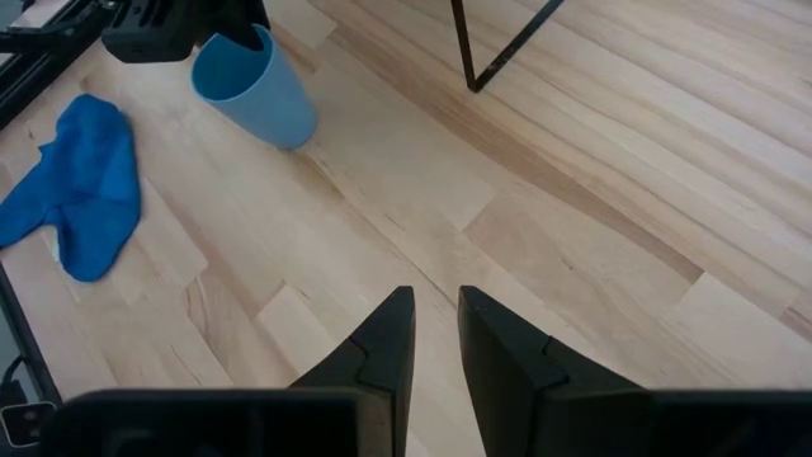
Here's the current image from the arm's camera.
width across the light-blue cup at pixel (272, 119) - 6.9 cm.
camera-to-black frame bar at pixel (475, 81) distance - 38.4 cm.
